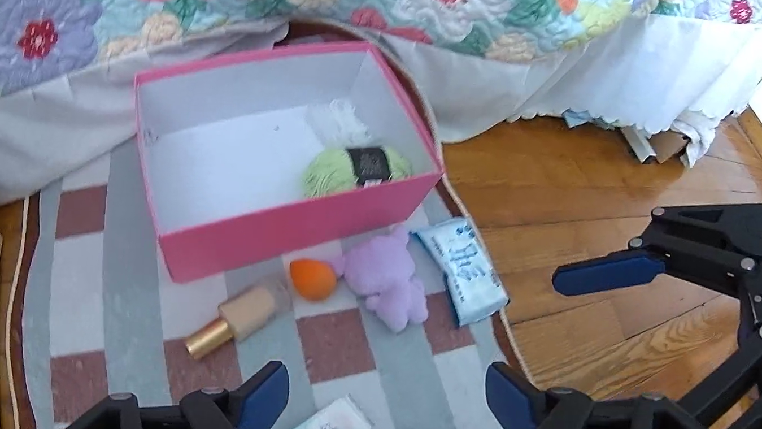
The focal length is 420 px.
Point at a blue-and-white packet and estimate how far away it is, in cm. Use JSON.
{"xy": [478, 293], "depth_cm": 47.9}
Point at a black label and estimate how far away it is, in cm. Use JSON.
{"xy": [371, 163], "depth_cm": 44.3}
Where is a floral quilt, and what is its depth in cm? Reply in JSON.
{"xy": [487, 7], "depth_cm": 40.6}
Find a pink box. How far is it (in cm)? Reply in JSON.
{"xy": [226, 139], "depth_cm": 48.5}
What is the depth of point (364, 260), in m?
0.44
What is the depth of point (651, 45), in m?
0.52
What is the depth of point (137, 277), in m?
0.39
